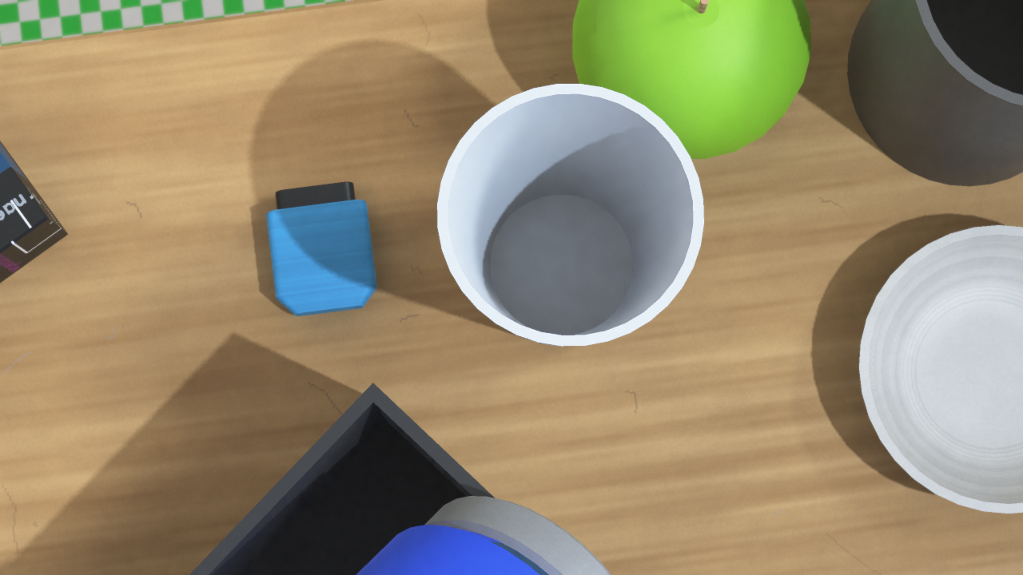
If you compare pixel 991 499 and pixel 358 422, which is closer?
pixel 358 422

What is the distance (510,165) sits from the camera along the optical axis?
2.059 feet

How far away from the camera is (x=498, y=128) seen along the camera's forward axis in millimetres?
590

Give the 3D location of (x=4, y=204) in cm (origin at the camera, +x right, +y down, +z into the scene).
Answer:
(-16.0, -2.6, 64.5)

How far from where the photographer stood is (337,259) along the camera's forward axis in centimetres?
66.2

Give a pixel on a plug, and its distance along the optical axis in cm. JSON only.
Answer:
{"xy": [321, 249], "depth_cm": 66.3}

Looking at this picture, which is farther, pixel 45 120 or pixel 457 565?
pixel 45 120

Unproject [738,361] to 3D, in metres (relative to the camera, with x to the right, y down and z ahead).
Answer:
(0.074, 0.024, 0.669)

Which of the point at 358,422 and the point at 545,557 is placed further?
the point at 358,422

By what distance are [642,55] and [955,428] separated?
162mm

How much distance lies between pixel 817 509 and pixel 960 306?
8.2cm

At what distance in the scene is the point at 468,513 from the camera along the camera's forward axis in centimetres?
56.9

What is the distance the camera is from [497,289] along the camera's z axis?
669mm

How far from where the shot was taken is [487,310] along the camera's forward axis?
573 millimetres

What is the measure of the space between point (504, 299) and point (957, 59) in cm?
17.3

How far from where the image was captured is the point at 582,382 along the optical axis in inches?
26.31

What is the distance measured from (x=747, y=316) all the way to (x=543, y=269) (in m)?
0.07

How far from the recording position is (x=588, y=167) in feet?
2.11
